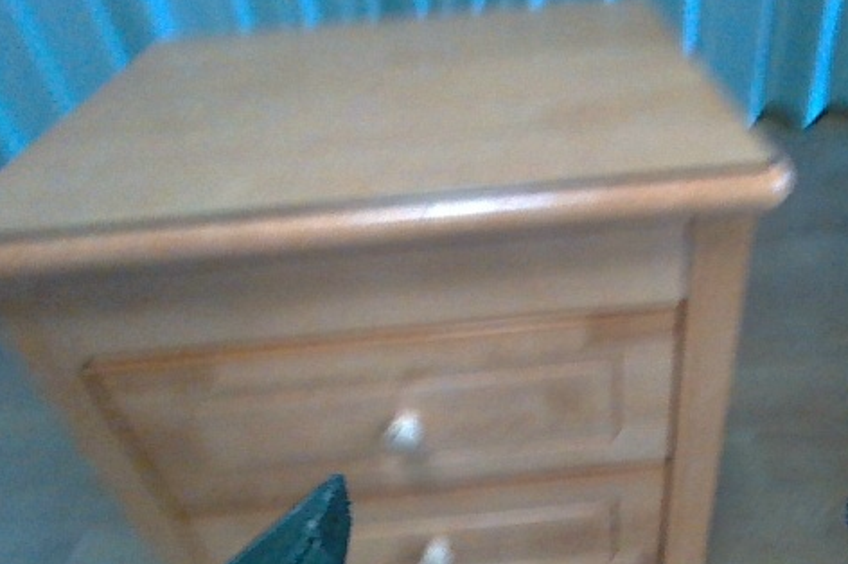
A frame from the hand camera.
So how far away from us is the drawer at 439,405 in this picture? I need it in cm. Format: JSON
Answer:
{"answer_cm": 48.1}
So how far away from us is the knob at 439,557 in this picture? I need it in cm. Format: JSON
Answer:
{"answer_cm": 57.2}
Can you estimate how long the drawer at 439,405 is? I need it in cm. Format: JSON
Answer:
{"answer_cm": 37.1}
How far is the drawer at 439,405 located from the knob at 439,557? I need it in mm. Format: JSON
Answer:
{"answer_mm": 160}
